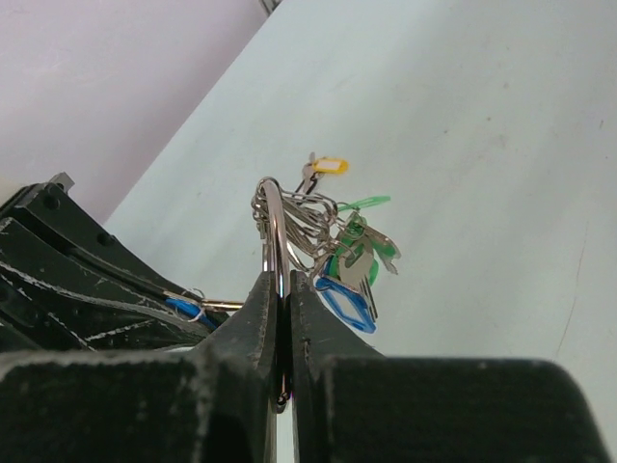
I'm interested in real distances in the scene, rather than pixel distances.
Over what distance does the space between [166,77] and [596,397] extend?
2.621 ft

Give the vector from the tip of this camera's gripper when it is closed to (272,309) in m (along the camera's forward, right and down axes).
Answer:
(-0.045, -0.001, 0.002)

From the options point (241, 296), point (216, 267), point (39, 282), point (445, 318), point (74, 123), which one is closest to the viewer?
point (39, 282)

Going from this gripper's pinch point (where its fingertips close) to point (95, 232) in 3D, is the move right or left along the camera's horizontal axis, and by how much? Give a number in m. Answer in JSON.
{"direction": "left", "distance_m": 0.106}

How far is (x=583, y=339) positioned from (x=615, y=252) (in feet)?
0.266

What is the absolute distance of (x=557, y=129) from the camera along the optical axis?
43.5cm

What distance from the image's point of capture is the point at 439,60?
1.845 feet

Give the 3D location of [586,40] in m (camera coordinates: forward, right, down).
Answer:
(0.476, 0.310, -0.212)

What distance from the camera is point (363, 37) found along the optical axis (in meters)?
0.661

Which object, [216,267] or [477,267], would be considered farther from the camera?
[216,267]

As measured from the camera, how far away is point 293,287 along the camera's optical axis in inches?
4.88

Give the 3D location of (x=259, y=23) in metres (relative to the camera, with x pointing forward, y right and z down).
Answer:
(0.906, -0.108, -0.457)

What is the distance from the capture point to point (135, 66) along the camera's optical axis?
0.737 metres

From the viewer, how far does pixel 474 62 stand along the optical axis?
53.4 cm

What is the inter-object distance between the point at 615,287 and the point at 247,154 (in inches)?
18.77

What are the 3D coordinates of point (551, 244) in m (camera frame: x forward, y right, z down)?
(0.379, 0.216, 0.012)

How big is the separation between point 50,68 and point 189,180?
0.285m

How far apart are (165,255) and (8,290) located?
41.2 cm

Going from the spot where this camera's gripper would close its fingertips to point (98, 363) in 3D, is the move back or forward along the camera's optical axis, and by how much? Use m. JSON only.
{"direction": "back", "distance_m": 0.115}

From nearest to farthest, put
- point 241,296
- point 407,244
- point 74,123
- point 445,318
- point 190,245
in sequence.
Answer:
point 445,318
point 407,244
point 241,296
point 190,245
point 74,123

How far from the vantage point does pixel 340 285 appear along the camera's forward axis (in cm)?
18.1

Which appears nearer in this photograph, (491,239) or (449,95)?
(491,239)

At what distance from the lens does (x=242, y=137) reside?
662mm

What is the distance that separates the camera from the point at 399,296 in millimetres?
414

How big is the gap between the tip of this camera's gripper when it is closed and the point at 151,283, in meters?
0.100

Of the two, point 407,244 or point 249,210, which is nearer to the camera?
point 407,244

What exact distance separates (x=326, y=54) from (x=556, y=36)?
12.82 inches
